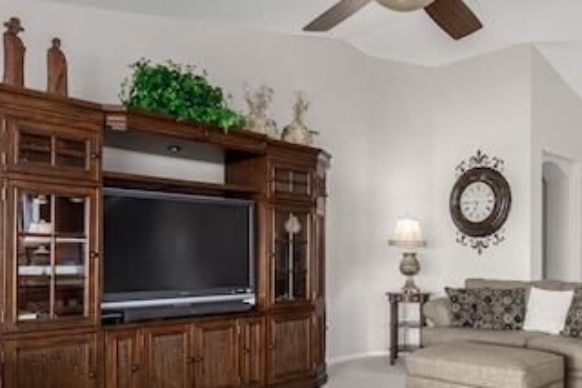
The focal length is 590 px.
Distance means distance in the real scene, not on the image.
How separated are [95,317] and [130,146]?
1.31 meters

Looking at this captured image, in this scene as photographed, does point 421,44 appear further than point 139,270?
Yes

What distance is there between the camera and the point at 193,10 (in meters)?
4.69

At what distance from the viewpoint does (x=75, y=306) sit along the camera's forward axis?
11.7ft

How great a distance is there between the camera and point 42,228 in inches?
139

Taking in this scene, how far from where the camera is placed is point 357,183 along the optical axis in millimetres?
6025

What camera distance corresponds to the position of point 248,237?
14.8 ft

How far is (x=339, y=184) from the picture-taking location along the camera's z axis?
5.86m

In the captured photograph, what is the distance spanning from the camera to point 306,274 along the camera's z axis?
4.81 meters

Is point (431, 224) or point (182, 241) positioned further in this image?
point (431, 224)

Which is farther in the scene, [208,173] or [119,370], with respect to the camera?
[208,173]

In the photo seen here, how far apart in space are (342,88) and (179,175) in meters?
2.06

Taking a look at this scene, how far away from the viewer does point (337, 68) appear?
5932 mm

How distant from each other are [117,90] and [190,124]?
78 centimetres

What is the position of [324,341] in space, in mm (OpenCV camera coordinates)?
(290, 1251, 4946)

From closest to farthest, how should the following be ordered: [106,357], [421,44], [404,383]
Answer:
[106,357] < [404,383] < [421,44]

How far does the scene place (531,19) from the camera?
5.23 metres

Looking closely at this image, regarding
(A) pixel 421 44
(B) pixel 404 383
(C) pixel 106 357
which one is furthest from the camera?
(A) pixel 421 44

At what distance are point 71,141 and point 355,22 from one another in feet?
9.38

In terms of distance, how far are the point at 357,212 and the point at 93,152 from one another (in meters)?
2.96

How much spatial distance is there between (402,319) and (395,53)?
2.74 m

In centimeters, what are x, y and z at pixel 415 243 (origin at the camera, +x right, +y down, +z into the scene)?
(121, 48, 562)

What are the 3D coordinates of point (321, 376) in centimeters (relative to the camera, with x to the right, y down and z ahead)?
(25, 151, 482)
